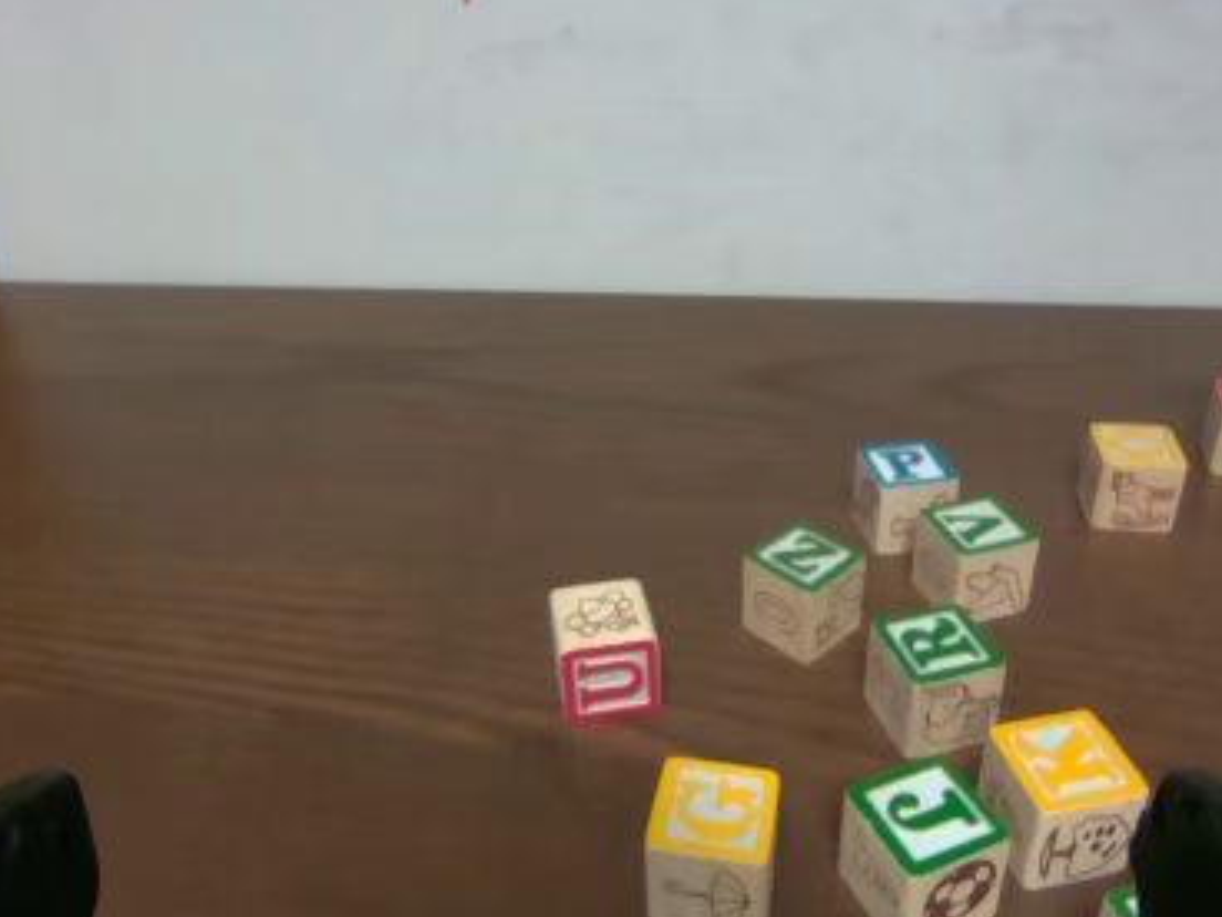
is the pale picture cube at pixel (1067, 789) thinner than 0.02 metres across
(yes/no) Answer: no
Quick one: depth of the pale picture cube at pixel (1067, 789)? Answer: around 0.267 metres
